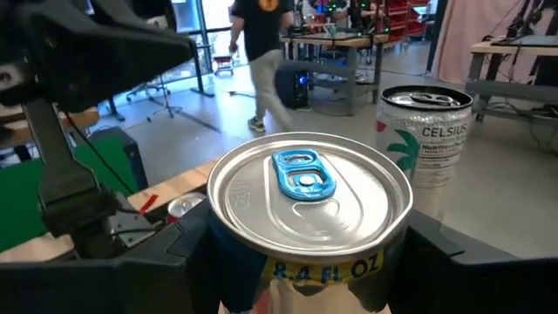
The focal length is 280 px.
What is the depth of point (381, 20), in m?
3.282
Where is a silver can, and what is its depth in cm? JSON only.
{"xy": [423, 113], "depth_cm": 16.5}
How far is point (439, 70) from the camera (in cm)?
407.2
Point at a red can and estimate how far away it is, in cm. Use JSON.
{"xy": [185, 201], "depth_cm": 40.1}
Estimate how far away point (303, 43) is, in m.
3.176
